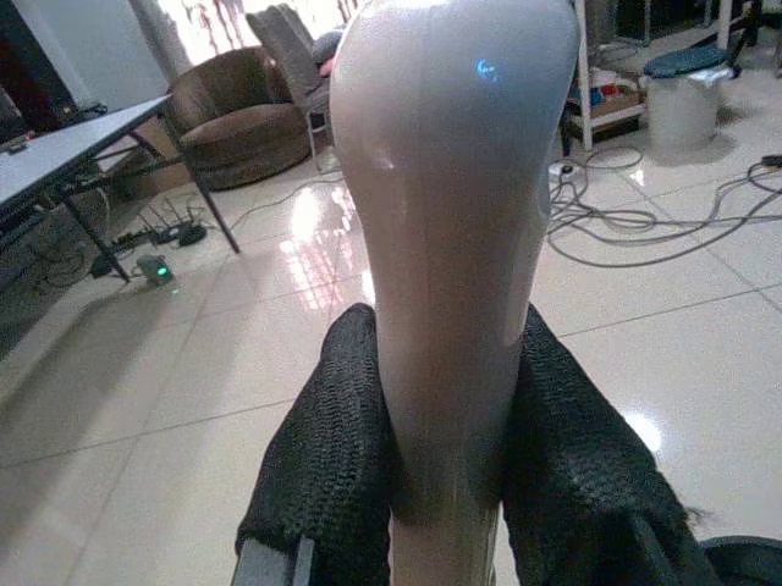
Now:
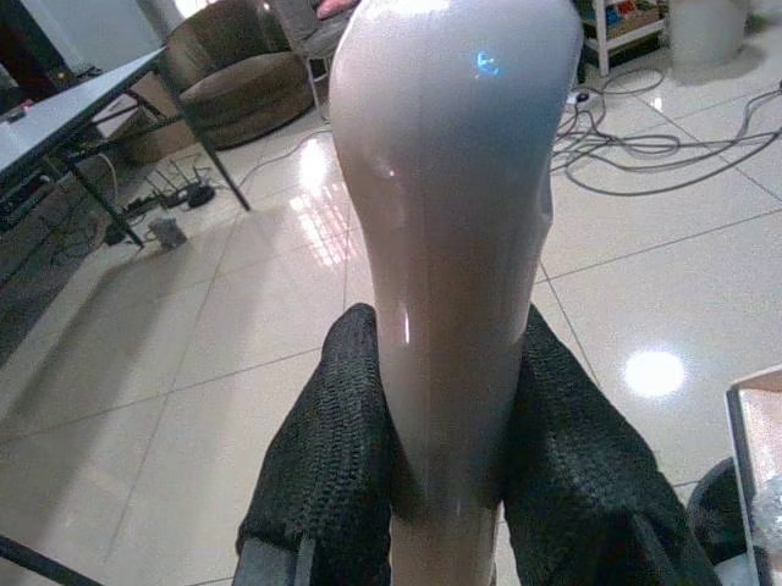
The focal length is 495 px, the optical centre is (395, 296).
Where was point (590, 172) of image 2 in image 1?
[572, 242]
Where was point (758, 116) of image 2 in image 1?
[727, 201]
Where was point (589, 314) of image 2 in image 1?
hidden
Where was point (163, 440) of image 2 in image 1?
[129, 484]
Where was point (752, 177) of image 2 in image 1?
[721, 259]
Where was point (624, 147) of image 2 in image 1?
[604, 219]
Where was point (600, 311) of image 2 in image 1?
hidden
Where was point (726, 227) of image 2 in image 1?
[698, 304]
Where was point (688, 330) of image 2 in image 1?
[660, 402]
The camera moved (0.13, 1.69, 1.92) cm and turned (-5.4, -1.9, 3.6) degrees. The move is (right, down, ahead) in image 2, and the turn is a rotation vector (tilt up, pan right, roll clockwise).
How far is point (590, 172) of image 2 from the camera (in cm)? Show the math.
Same point in image 1: (572, 242)
Lens distortion: small
With the camera's turn undone = (572, 242) rotated by (5.4, 1.9, -3.6) degrees = (588, 181)
Disparity in y = 181 - 172 = 9 px, too small to triangulate
Depth: about 121.2 cm
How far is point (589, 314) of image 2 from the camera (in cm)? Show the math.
Same point in image 1: hidden, so can't triangulate
Depth: about 91.0 cm
